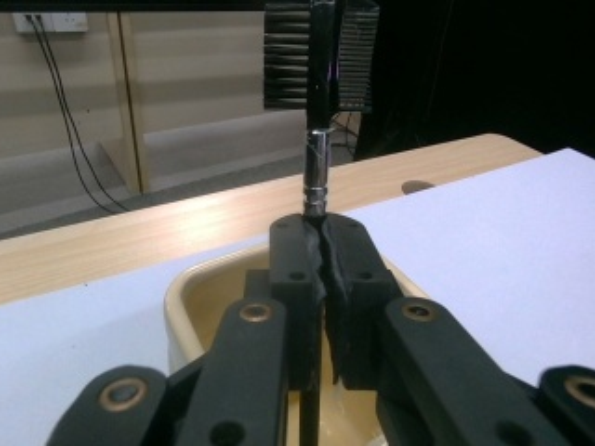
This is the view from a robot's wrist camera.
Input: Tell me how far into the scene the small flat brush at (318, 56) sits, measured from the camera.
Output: 0.10 m
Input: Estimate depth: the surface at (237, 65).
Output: 1.45 m
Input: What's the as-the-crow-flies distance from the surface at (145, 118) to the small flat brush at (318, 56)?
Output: 1.39 m
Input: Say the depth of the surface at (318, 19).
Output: 0.09 m
